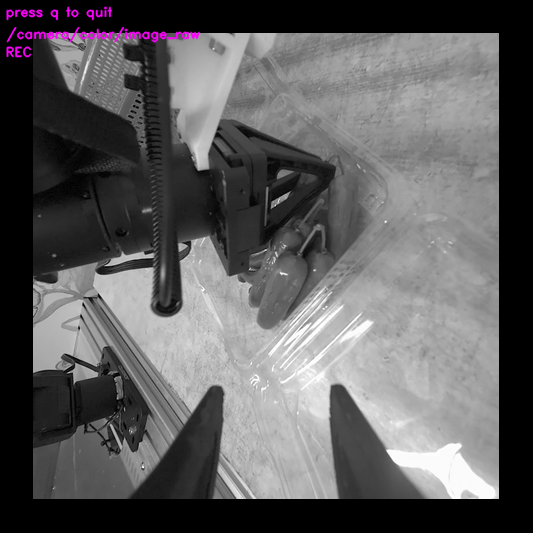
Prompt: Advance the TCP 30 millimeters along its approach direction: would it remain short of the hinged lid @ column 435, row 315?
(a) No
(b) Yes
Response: (b)

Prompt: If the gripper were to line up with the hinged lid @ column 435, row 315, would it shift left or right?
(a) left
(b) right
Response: (b)

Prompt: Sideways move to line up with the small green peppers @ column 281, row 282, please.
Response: 3 millimeters to the right

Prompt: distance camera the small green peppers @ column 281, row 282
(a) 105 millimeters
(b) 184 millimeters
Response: (b)

